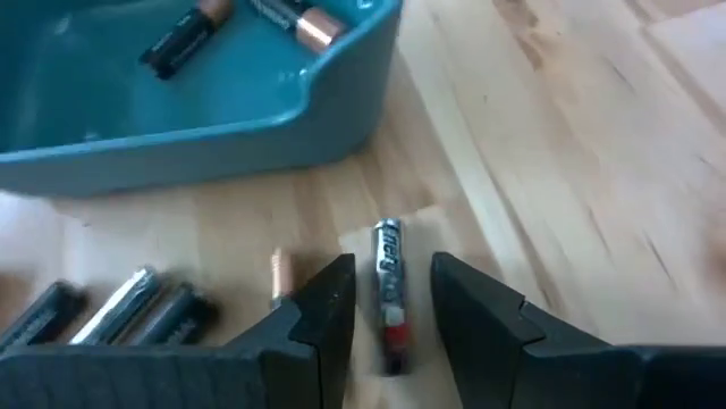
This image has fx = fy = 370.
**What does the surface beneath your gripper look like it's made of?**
It looks like it's made of light-colored wood.

**Is the rectangular teal plastic bin at (342, 91) leftward or rightward of the gripper?**
Left.

**From this vantage point, how far off is the rectangular teal plastic bin at (342, 91)?**
8.5 centimeters.

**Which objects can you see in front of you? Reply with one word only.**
Batteries

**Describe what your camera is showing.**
Two dark gripper fingers are on either side of a battery on a wooden surface, with more batteries to the left and a teal bin holding others behind them.

